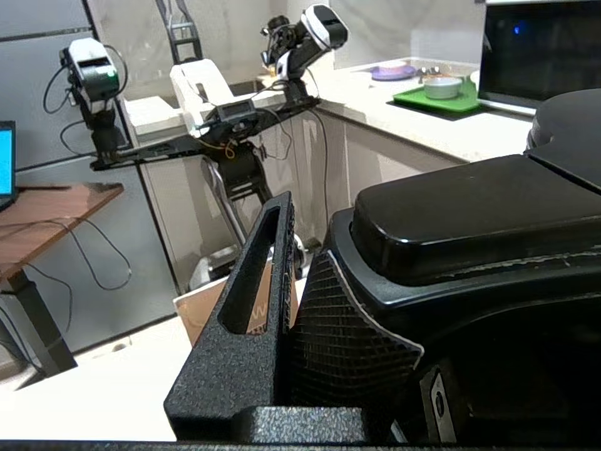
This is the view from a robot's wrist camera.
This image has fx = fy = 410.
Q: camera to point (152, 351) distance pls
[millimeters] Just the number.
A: 491
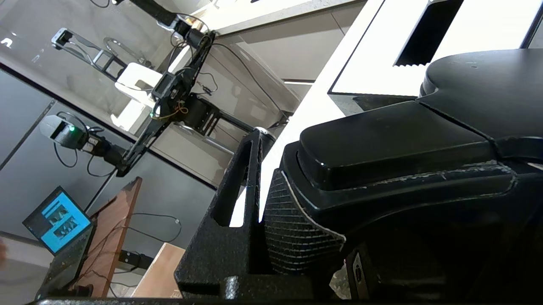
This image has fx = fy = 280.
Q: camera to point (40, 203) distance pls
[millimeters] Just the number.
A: 1290
